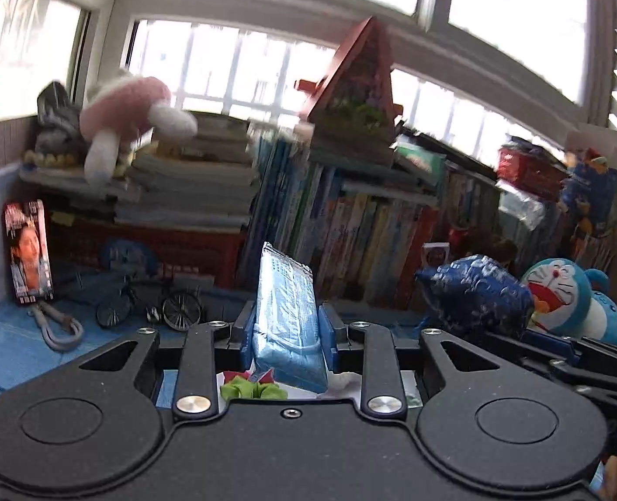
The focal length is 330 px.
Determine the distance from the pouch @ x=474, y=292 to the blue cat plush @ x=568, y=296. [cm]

48.8

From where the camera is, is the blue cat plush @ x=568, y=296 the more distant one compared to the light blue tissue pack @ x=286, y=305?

Yes

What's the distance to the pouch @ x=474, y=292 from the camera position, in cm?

15.5

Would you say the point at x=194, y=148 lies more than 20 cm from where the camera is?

Yes

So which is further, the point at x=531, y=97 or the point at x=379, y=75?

point at x=531, y=97

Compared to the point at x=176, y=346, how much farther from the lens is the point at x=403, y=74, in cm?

57.9

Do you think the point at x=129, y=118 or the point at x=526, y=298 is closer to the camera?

point at x=526, y=298

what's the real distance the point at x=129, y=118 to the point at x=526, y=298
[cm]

50.3

